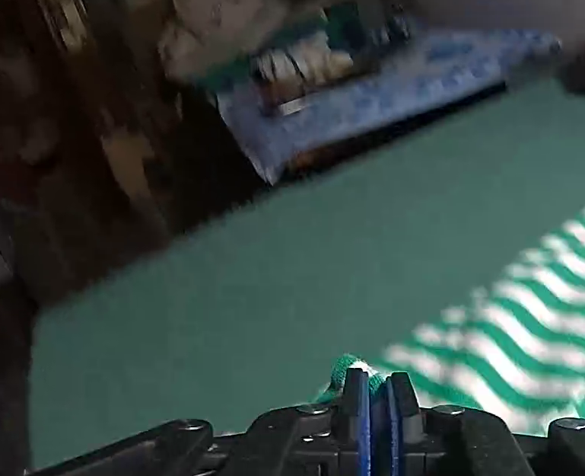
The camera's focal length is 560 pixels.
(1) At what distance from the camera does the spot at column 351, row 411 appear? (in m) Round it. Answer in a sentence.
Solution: The spot at column 351, row 411 lies at roughly 0.10 metres from the camera.
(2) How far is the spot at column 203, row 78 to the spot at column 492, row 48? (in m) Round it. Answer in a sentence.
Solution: Measured in 3D, the distance from the spot at column 203, row 78 to the spot at column 492, row 48 is 0.57 metres.
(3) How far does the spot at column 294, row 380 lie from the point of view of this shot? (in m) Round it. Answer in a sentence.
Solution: The spot at column 294, row 380 sits 0.30 metres from the camera.
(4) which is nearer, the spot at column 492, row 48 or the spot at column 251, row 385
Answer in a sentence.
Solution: Comparing the spot at column 492, row 48 with the spot at column 251, row 385, the nearer to the camera is the spot at column 251, row 385.
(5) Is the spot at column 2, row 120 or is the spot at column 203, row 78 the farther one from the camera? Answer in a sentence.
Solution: Seen from the camera, of the spot at column 2, row 120 and the spot at column 203, row 78 the further one is the spot at column 2, row 120.
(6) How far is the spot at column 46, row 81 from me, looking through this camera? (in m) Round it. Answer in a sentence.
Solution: Along the camera's viewing axis, the spot at column 46, row 81 is 2.51 metres out.
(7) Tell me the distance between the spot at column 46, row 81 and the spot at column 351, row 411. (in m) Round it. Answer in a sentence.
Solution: The distance of the spot at column 46, row 81 from the spot at column 351, row 411 is about 2.81 metres.
